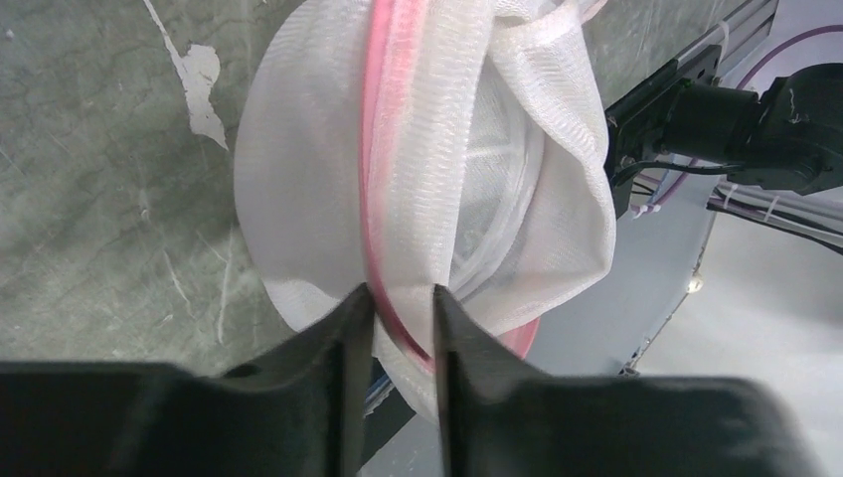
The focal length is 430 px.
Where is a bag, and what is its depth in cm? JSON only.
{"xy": [420, 154], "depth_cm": 12.7}
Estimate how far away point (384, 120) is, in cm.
12.2
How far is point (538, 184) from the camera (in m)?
0.229
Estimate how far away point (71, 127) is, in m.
0.121
